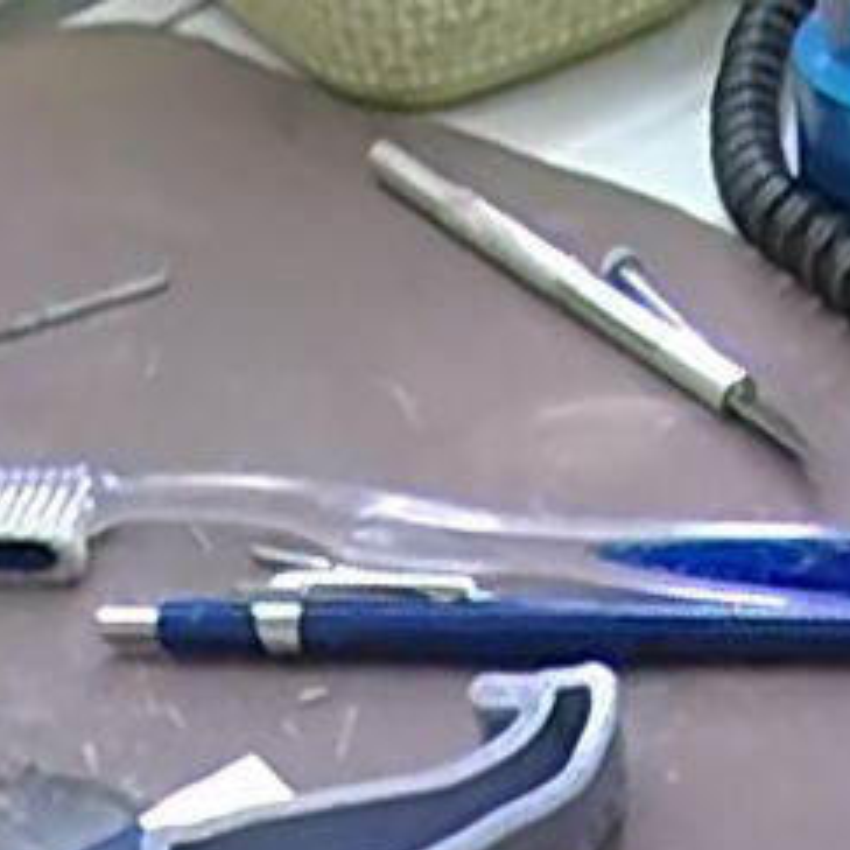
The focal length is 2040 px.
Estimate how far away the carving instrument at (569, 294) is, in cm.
37.6
